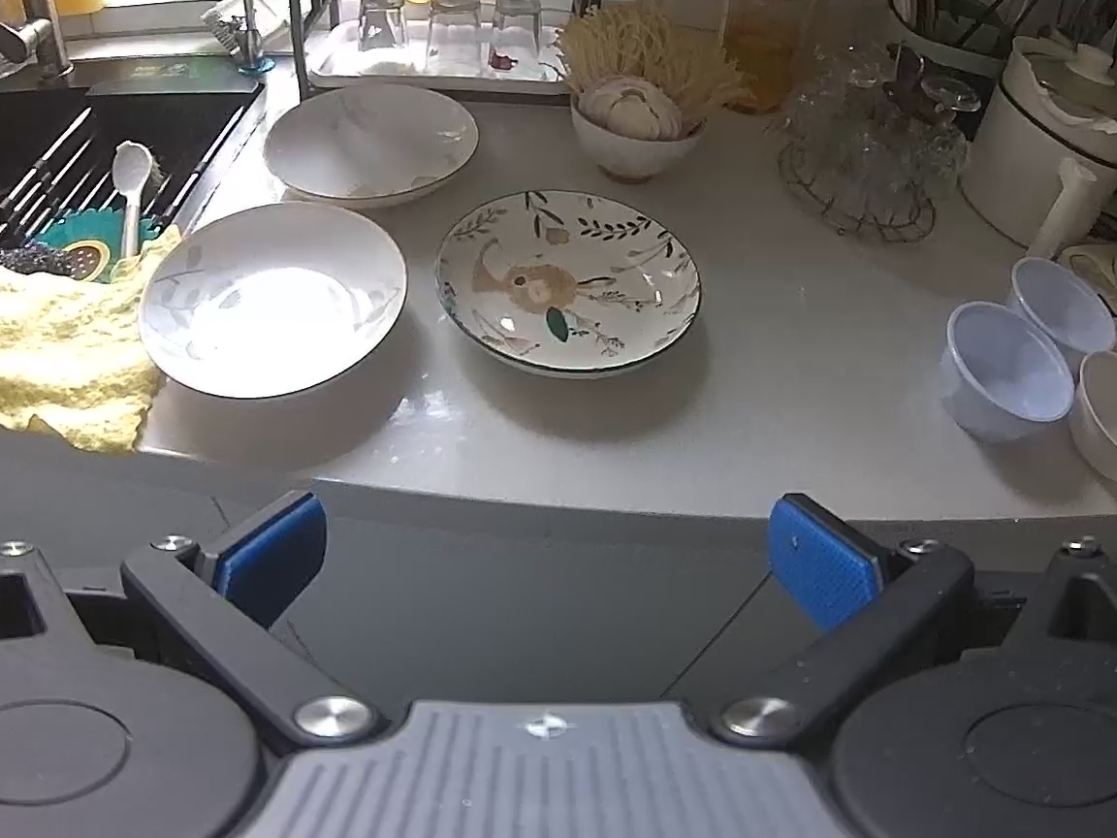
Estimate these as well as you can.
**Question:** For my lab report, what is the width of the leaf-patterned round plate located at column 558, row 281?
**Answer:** About 18.1 cm.

